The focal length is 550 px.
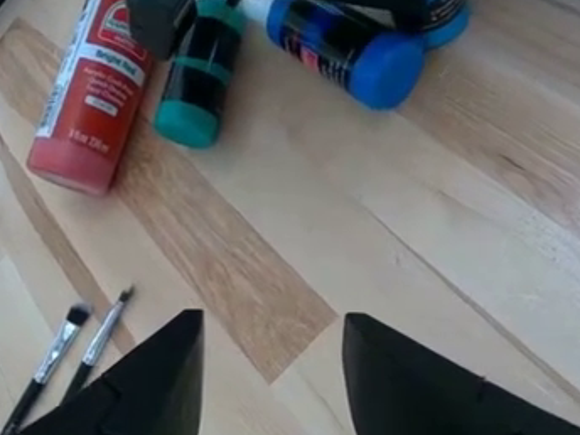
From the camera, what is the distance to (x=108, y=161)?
0.309 metres

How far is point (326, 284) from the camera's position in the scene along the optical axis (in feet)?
0.843

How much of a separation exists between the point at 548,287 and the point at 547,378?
0.034m

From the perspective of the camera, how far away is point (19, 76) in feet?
1.340

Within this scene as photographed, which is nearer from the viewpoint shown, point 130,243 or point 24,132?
point 130,243

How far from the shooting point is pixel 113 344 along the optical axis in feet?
0.966

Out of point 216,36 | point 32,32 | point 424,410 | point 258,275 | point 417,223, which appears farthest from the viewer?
point 32,32

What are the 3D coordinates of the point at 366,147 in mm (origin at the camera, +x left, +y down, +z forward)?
(-36, -33, 270)

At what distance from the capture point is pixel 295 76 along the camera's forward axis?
0.300 metres

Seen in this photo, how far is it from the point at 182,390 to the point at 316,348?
177 mm

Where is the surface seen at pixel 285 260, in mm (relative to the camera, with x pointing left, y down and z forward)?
(3, 21, 269)

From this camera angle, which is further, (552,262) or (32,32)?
(32,32)

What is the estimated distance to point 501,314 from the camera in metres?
0.224

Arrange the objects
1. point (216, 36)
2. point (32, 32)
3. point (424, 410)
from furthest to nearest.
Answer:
point (32, 32)
point (216, 36)
point (424, 410)

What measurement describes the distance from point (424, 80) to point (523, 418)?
0.223m

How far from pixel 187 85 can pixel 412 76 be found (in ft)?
0.369

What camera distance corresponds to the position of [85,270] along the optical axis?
0.319 meters

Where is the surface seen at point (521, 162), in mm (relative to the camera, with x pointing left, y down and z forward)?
(-95, -22, 240)

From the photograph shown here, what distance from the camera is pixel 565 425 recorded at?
67mm

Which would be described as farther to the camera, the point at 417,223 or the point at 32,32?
the point at 32,32

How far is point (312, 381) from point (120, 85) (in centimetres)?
19.6

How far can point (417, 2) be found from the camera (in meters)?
0.244

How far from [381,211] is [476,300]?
0.185 feet
